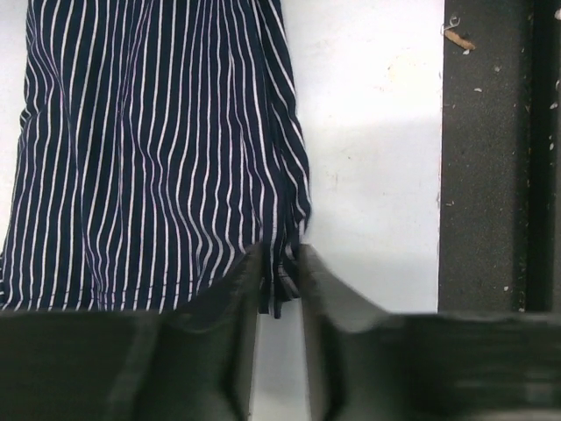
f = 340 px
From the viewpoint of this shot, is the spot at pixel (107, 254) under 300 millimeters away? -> yes
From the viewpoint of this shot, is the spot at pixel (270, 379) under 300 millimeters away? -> yes
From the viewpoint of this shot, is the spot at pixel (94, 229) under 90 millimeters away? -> no
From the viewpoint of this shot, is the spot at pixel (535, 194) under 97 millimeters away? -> no
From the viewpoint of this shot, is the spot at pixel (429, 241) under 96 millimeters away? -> no
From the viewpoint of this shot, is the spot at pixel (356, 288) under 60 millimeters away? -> no
